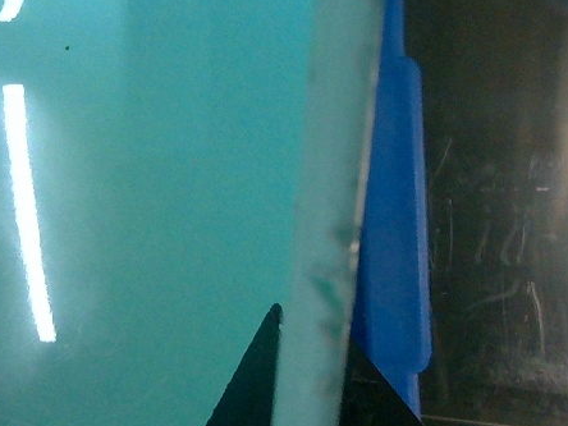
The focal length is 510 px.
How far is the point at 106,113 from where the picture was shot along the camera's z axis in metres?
0.150

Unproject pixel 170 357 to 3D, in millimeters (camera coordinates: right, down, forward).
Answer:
(-35, 45, 158)

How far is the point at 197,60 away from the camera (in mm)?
154

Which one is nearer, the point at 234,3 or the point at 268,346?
the point at 268,346

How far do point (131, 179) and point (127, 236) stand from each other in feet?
0.056

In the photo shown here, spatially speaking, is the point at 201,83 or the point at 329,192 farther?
the point at 201,83

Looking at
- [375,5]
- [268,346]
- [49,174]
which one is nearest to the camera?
[375,5]

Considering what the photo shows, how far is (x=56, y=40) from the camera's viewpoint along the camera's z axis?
15.3cm

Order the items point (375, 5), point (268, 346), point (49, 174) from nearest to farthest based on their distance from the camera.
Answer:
point (375, 5), point (268, 346), point (49, 174)

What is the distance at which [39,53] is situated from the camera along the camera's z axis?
0.506ft

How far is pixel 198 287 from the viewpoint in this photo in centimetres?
15.8

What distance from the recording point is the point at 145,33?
0.151 meters

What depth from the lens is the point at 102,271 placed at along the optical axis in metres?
0.153

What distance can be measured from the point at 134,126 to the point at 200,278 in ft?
0.165

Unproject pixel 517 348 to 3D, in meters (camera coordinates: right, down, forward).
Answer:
(0.175, 0.102, 0.393)

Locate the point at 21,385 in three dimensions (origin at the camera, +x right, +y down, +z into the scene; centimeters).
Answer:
(-8.5, 5.6, 16.2)

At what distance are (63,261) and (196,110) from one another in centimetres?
6.1

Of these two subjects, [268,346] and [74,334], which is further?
[74,334]

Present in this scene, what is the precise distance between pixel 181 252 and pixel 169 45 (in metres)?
0.063

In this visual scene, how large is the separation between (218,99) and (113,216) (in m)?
0.048

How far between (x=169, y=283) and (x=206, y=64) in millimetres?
68

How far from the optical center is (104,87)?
0.150 m

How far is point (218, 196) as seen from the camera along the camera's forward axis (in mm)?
158
